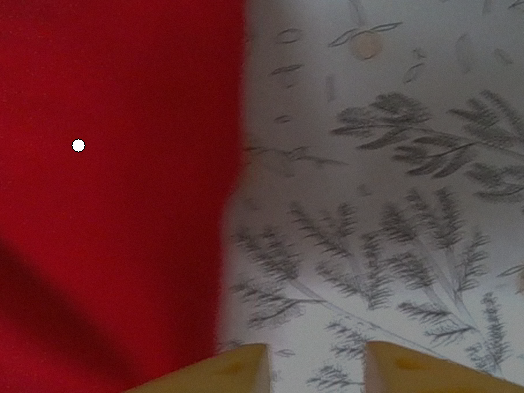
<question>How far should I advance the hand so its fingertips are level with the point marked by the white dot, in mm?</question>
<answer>About 62 mm</answer>
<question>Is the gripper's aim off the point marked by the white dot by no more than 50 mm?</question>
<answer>Nope</answer>
